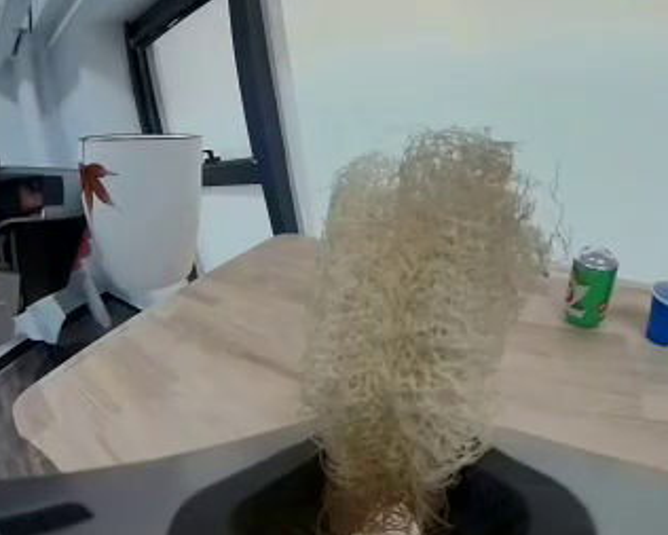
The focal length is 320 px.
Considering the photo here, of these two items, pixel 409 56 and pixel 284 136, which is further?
pixel 284 136

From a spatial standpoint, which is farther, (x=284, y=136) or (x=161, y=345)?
(x=284, y=136)

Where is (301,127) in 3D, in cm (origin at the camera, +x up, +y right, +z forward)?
(52.9, -13.4, 116.6)

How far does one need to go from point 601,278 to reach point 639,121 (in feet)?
2.04

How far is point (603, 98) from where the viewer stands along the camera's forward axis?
590mm

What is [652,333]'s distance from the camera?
318 mm

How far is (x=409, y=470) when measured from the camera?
7.7cm

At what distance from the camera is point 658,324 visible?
1.000 ft

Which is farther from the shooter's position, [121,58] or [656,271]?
[121,58]

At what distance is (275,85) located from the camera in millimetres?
1131

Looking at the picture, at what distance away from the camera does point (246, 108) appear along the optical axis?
3.742ft

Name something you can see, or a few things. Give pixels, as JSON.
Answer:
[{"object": "cup", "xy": [142, 212]}]

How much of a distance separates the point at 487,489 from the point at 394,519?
0.03m

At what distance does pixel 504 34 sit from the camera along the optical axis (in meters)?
0.67

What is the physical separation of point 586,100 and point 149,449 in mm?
1138

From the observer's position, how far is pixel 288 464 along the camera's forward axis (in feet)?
0.25

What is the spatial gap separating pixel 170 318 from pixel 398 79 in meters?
0.90

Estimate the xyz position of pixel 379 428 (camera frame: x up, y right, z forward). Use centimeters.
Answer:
(-4.3, 1.1, 8.0)
